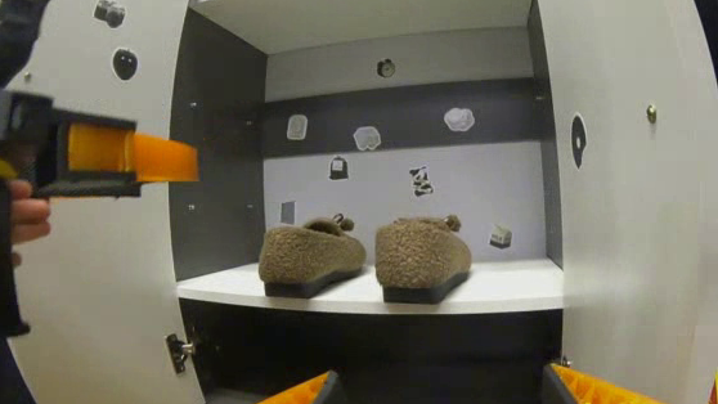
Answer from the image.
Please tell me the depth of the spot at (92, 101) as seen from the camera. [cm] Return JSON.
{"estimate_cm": 35}
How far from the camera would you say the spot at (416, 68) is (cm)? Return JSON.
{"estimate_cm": 70}
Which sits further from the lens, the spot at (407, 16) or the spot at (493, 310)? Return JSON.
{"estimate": "spot at (407, 16)"}
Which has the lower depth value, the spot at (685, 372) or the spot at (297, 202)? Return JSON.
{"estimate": "spot at (685, 372)"}
